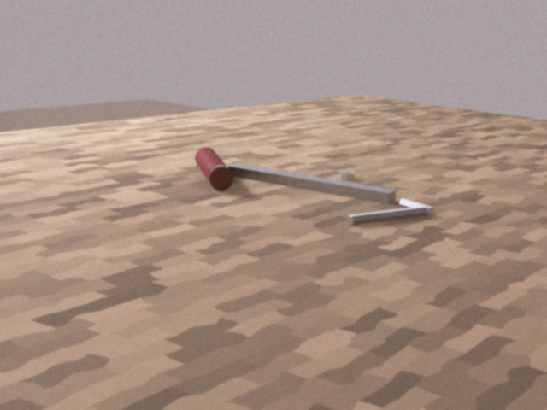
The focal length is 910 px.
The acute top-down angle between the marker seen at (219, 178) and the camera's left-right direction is 78°.
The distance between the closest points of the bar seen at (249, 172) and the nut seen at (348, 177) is 4 cm.
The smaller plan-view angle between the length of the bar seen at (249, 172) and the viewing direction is 61°.
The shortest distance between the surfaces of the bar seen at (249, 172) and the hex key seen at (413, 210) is 1 cm.
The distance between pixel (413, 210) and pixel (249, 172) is 15 cm.
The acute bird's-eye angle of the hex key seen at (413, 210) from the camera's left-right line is 35°.
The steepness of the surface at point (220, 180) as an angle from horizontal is 90°.
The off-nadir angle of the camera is 77°.
